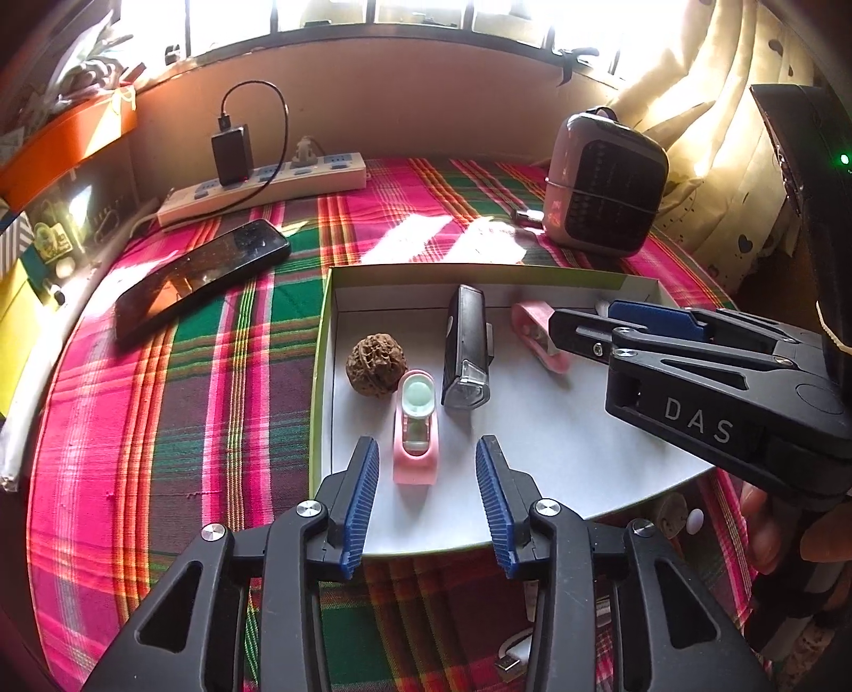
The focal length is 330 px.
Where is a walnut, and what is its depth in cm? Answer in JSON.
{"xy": [377, 366], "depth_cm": 14.1}
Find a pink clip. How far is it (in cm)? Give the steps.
Pixel: (531, 315)
Endpoints: (526, 301), (552, 371)
Span in pixels = √((552 - 526)² + (371 - 301)²) = 75 px
Real span ≈ 4.2 cm
Distance from the camera = focal length · real span / span in pixels = 330 · 4.2 / 75 = 18.5 cm
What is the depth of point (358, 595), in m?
0.105
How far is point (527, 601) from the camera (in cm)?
9.7
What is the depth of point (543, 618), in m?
0.045
